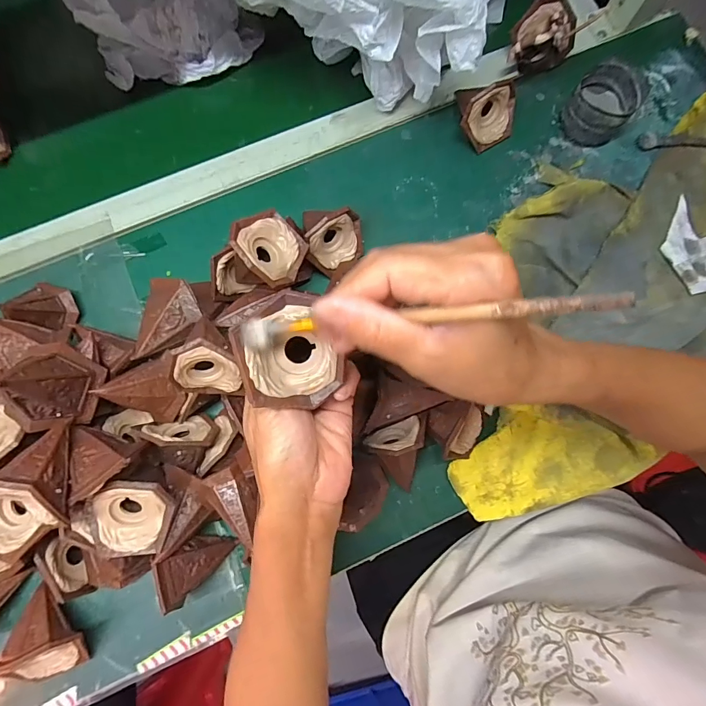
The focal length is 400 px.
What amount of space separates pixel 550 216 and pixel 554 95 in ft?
0.540

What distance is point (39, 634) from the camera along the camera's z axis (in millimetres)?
323

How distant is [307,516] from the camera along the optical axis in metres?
0.239

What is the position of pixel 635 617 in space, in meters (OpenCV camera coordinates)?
(0.179, 0.168, 0.254)

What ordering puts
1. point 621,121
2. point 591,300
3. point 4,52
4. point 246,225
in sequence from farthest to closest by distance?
point 4,52 > point 621,121 > point 246,225 > point 591,300

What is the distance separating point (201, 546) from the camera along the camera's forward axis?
13.58 inches

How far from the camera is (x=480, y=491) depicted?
37.6 centimetres

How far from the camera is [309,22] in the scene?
40.0cm

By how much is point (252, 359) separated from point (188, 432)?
19.2 centimetres

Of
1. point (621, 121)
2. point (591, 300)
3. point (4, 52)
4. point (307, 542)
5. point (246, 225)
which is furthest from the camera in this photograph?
point (4, 52)

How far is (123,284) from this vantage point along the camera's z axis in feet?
1.361

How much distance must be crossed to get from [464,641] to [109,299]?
0.465 m

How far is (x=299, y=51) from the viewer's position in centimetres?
48.0

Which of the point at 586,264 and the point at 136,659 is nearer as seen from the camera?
the point at 136,659

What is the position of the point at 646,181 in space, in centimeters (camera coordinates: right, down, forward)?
(32.9, -19.2, 44.9)

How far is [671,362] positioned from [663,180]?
323mm

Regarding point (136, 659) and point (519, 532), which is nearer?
point (136, 659)

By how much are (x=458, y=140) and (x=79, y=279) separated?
437 mm

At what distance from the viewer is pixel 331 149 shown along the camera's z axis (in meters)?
0.446

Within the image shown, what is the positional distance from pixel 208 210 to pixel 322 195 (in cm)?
12.5

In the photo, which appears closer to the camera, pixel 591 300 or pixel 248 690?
pixel 591 300

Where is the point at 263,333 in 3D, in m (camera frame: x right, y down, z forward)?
(-0.047, -0.010, 0.209)

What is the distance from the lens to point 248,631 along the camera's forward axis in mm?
267
